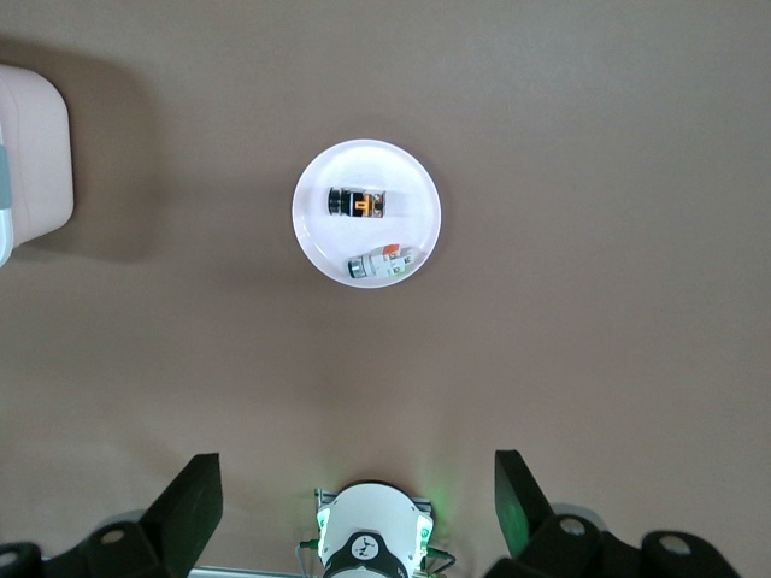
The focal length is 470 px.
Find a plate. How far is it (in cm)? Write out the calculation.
Position in the image: (370, 165)
Endpoints: (292, 213), (440, 213)
Apparent size = 440 - 292 = 148 px
Real size: about 18.5 cm
Distance = focal length * real size / apparent size = 470 * 18.5 / 148 = 58.8 cm
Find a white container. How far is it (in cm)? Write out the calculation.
Position in the image: (36, 161)
Endpoints: (36, 74), (36, 236)
Apparent size = 236 - 74 = 162 px
Real size: about 18.8 cm
Distance = focal length * real size / apparent size = 470 * 18.8 / 162 = 54.5 cm
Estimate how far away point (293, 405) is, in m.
0.70
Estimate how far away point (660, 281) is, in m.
0.59
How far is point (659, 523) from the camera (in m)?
0.72
